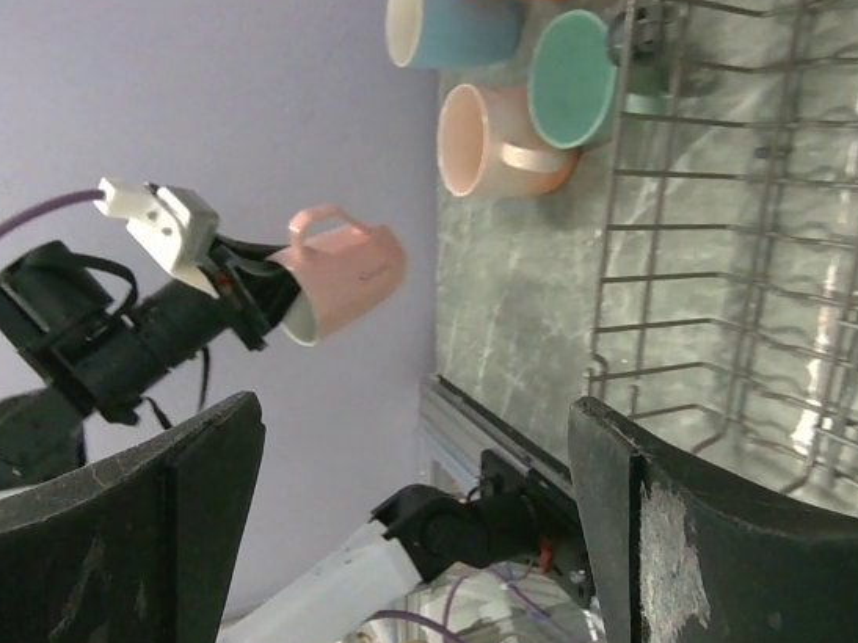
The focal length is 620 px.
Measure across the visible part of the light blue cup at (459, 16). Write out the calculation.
Actual size ≈ 12.8 cm
Edges: (385, 16), (523, 16)
Size in pixels = 523 - 385 = 138 px
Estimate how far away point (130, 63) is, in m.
0.63
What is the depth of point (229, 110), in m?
0.68
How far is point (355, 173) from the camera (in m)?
0.75
